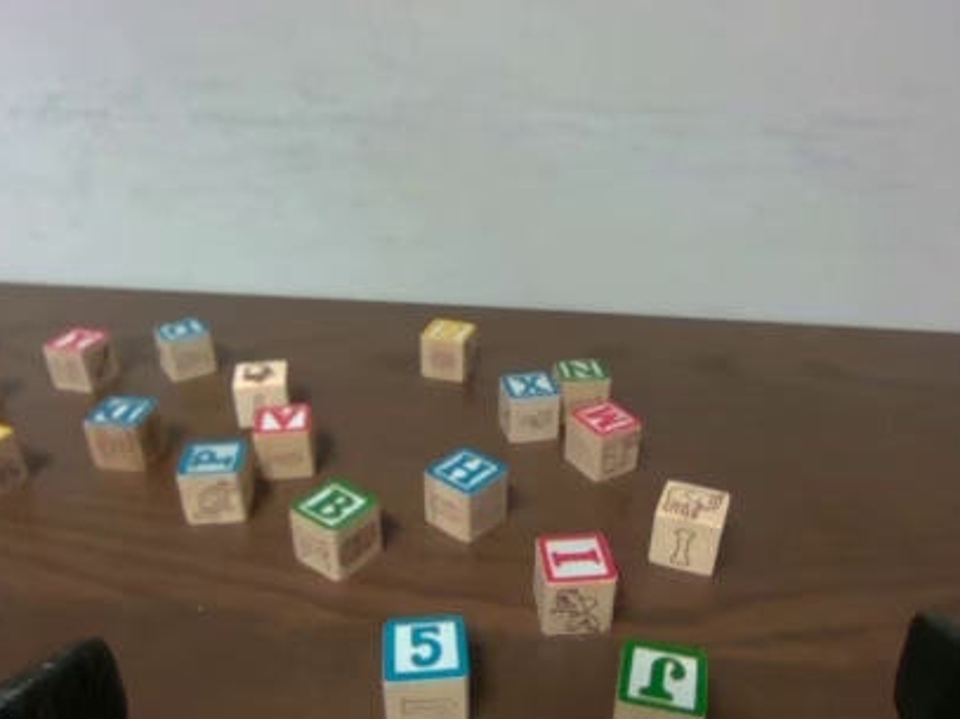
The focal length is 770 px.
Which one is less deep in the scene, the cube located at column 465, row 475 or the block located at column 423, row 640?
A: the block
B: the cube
A: the block
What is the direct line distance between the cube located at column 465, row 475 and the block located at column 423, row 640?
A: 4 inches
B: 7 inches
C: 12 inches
A: 4 inches
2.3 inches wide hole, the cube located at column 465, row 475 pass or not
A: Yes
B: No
A: Yes
